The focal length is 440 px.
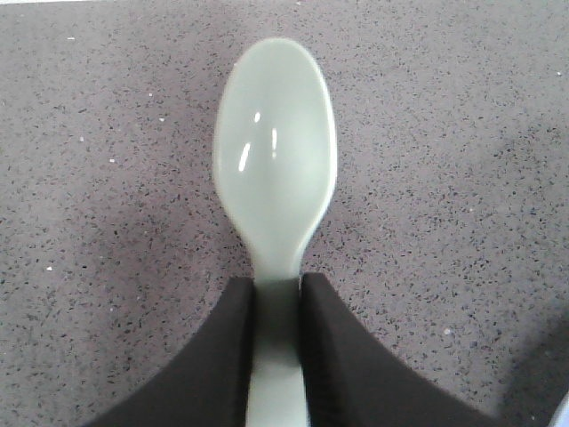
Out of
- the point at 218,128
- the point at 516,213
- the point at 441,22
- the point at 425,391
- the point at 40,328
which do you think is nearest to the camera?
the point at 425,391

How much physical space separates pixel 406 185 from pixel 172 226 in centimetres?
15.6

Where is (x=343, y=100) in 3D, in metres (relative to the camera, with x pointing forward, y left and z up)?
(0.321, -0.051, 0.069)

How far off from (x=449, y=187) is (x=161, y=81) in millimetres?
213

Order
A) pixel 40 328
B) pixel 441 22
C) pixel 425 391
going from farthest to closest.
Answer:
1. pixel 441 22
2. pixel 40 328
3. pixel 425 391

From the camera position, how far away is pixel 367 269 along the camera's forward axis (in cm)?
27.0

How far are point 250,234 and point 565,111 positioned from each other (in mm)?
322

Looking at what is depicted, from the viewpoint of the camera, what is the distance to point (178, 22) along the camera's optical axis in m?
0.34

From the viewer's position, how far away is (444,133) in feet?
1.04

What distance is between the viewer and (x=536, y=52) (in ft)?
1.18

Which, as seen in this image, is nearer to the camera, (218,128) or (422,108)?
(218,128)

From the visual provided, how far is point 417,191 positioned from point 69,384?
0.772ft

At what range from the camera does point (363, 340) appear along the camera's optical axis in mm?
84

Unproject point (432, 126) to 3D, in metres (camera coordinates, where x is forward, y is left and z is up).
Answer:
(0.318, -0.115, 0.049)

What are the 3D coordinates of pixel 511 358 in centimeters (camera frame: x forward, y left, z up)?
(25.5, -13.7, -9.4)

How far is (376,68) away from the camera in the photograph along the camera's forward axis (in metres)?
0.34

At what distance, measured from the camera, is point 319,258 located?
27.0cm

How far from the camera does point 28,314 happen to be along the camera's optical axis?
24.3 cm

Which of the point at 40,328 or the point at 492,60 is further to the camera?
the point at 492,60

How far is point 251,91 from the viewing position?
12.5 centimetres

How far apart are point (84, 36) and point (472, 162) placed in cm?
29.3

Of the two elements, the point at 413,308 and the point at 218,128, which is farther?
the point at 413,308

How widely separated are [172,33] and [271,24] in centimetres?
7.6
